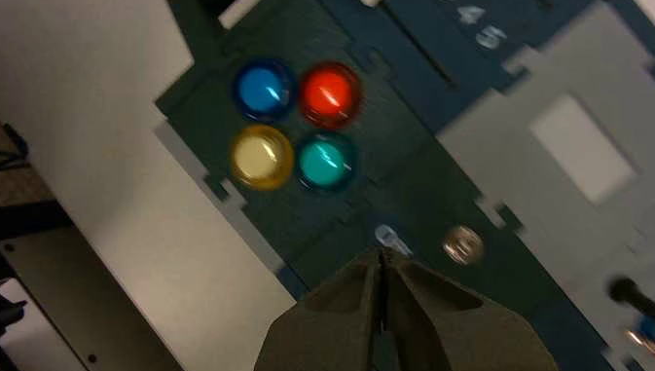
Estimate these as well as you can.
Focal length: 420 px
Prompt: Along the viewing direction, how far away is the spot at pixel (156, 69), in cm?
Response: Roughly 31.5 cm.

Prompt: Say the depth of the spot at pixel (359, 190). Use cm.
Response: Roughly 20.9 cm.

Prompt: what's the real distance the spot at pixel (361, 362) to the spot at pixel (156, 69)
Use cm.
Response: Roughly 30.2 cm.

Prompt: what depth is the spot at pixel (454, 359) at
Use cm.
Response: Roughly 6.9 cm.

Prompt: Give me the depth of the spot at pixel (465, 100). Use cm.
Response: Roughly 19.6 cm.

Prompt: Of the spot at pixel (521, 359) and the spot at pixel (425, 159), is the latter farther from the camera? Answer yes or no.
Response: Yes.

Prompt: Camera distance of the spot at pixel (361, 362), in cm?
Response: Roughly 7.0 cm.

